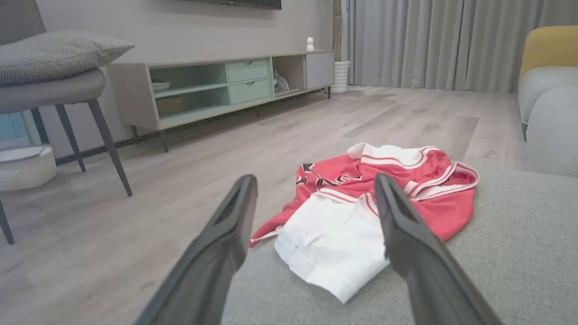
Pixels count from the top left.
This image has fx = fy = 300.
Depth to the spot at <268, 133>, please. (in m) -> About 2.07 m
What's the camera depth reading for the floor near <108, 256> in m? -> About 0.93 m
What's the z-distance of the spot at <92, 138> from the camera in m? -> About 1.82 m
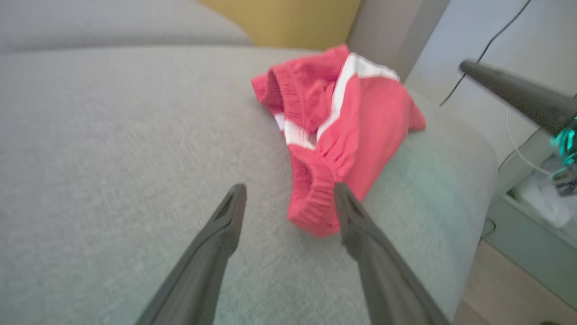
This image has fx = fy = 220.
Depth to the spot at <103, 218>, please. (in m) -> About 0.11 m
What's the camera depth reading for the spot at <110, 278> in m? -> About 0.10 m
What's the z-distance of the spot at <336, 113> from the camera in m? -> About 0.18 m
